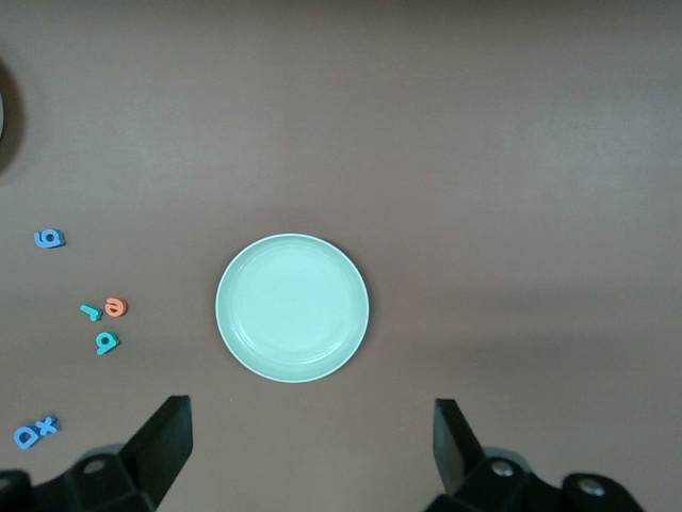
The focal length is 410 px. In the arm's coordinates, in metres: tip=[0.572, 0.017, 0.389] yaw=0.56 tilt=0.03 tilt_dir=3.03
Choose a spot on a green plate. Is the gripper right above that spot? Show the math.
Green plate: pixel (292, 303)
Going straight down, the gripper lands at: (339, 274)
Error right in the picture ≈ -0.064 m
Error up in the picture ≈ -0.039 m
Picture right, in the arm's axes = (cos(yaw), sin(yaw)) = (cos(0.56), sin(0.56)) = (0.847, 0.531)
Picture up, in the arm's axes = (-sin(yaw), cos(yaw)) = (-0.531, 0.847)
Move = error right * picture right + error up * picture up = -0.064 * (0.847, 0.531) + (-0.039) * (-0.531, 0.847) = (-0.033, -0.067) m
Goal = tip + move = (0.572, 0.017) + (-0.033, -0.067) = (0.539, -0.050) m
Length of the move = sqrt((-0.033)^2 + (-0.067)^2) = 0.075 m
Lined up (within 0.02 m)? 0.075 >= 0.02, so no
